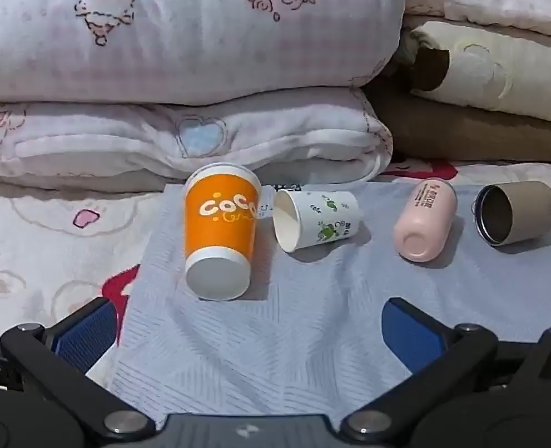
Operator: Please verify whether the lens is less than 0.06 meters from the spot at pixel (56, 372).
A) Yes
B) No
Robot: B) No
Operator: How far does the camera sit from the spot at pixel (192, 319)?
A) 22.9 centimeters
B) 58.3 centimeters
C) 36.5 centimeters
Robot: C) 36.5 centimeters
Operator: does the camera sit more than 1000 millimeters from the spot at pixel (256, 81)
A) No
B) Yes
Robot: A) No
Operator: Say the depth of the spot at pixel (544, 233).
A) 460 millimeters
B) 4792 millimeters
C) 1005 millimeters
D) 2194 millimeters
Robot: A) 460 millimeters
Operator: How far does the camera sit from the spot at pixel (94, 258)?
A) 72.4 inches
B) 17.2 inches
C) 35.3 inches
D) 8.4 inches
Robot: B) 17.2 inches
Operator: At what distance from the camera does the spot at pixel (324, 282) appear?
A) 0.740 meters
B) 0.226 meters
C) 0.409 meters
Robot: C) 0.409 meters
